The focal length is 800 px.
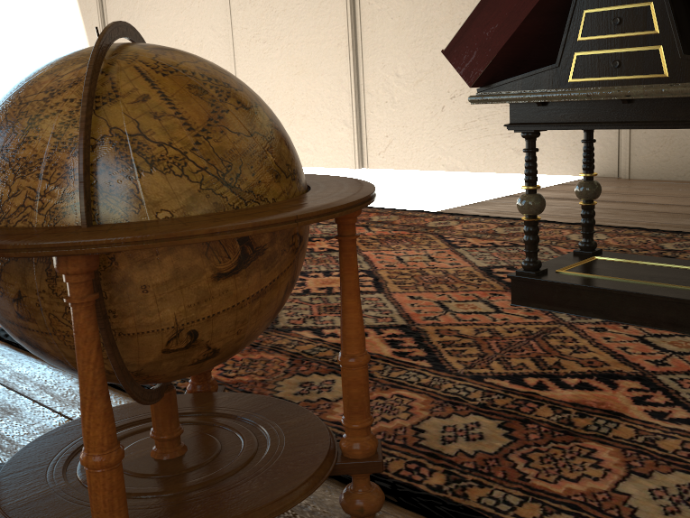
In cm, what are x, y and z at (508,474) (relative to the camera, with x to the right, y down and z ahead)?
(52, 68, 251)

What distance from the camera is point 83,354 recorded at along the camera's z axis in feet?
5.49

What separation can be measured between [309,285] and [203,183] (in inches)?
135

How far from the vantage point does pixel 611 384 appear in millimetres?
3207

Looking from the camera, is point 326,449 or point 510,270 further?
point 510,270

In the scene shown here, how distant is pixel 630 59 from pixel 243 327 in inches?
97.7

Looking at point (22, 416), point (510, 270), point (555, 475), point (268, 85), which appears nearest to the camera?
point (555, 475)

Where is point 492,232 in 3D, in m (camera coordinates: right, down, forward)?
(1.25, -0.22, 6.71)

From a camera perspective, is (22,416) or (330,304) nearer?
(22,416)

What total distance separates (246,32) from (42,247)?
1388 cm

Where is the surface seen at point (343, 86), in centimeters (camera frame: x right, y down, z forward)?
(-3, -286, 1330)

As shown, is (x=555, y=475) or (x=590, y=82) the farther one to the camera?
(x=590, y=82)

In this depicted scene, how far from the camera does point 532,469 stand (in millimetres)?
2531

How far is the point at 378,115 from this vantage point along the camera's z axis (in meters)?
13.0

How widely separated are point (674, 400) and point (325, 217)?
1.88 meters

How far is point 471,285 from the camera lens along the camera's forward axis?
195 inches

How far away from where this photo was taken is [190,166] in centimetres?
180

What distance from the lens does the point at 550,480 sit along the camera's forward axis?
2.46 meters

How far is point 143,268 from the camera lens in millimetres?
1779

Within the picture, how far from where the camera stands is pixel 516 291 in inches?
174

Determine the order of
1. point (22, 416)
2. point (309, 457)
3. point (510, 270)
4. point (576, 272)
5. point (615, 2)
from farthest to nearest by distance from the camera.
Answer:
point (510, 270)
point (576, 272)
point (615, 2)
point (22, 416)
point (309, 457)

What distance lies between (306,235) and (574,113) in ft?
7.67

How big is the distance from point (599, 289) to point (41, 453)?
2.78 meters
